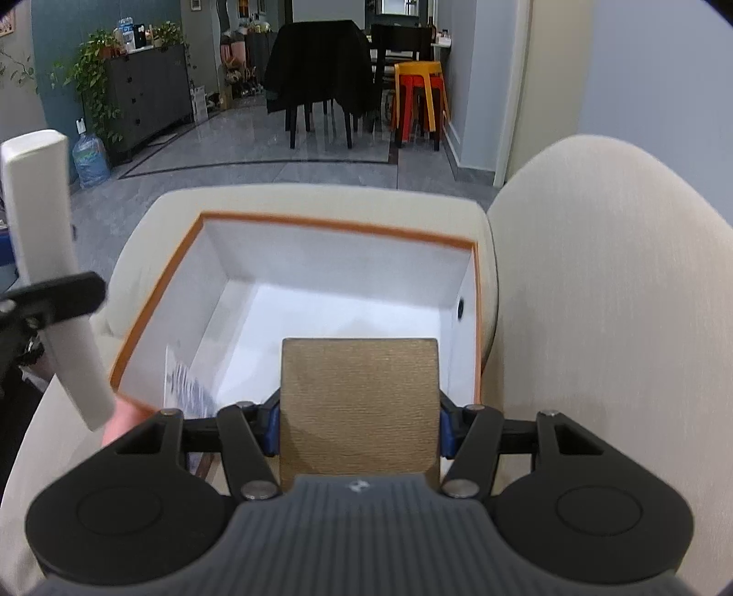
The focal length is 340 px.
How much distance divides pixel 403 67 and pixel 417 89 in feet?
0.545

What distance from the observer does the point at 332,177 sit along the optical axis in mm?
1718

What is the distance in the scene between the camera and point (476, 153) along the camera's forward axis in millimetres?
1646

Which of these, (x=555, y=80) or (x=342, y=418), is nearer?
(x=342, y=418)

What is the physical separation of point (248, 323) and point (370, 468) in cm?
33.1

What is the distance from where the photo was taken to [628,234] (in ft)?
0.732

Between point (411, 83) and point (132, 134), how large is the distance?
2.274 meters

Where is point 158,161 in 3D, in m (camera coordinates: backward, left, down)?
(-2.141, 1.569, -1.149)

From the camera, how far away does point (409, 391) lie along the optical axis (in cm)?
11.0

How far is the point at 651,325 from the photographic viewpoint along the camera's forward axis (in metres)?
0.178

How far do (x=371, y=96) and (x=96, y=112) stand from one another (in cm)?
218.1

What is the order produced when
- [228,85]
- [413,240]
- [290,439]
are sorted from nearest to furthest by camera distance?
1. [290,439]
2. [413,240]
3. [228,85]

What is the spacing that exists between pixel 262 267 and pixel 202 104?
3731mm

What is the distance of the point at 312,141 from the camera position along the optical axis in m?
2.128

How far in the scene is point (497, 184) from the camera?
171.1 cm

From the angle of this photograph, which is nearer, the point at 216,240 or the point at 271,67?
the point at 216,240

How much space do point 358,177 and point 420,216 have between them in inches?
52.45

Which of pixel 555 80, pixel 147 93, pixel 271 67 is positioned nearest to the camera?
pixel 555 80

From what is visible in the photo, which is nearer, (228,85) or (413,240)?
(413,240)

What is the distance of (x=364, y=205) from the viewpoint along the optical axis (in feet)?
1.735

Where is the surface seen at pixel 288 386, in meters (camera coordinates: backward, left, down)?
(-0.109, 0.024, 0.025)

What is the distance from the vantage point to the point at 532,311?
1.067 ft

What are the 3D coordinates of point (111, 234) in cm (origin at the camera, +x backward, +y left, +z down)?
(-143.2, 132.1, -39.8)
